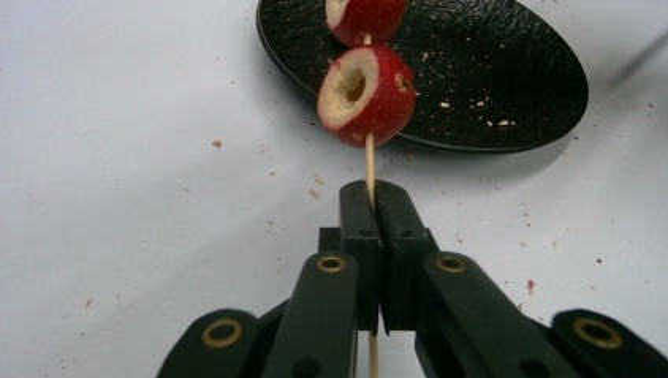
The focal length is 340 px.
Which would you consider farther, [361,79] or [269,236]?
[269,236]

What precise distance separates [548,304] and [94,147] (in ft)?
0.693

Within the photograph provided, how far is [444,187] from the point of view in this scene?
0.566ft

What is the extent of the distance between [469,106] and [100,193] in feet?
0.623

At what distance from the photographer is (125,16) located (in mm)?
218

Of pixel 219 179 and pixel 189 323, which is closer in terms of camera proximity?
pixel 189 323

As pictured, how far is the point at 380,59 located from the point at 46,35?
0.218m

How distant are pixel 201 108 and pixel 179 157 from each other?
0.035 m

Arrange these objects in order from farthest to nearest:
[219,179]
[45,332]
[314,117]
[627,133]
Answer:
[627,133] → [314,117] → [219,179] → [45,332]

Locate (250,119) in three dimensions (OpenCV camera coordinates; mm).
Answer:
(-44, -37, 181)

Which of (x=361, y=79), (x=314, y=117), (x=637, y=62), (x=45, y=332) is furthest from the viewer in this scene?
(x=637, y=62)

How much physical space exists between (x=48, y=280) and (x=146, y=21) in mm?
172

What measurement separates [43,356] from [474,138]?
188mm

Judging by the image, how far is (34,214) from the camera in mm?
134

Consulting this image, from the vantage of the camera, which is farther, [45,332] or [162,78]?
[162,78]

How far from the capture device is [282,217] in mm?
149

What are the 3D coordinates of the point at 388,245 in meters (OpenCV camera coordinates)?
(0.013, 0.013, 0.079)

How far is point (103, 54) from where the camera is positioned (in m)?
0.194

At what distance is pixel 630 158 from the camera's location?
0.209m

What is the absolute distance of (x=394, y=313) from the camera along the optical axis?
76 millimetres

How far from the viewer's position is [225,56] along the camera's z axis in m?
0.209

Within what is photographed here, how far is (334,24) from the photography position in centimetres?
10.6

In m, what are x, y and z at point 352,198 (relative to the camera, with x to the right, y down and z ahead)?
(0.005, 0.003, 0.091)
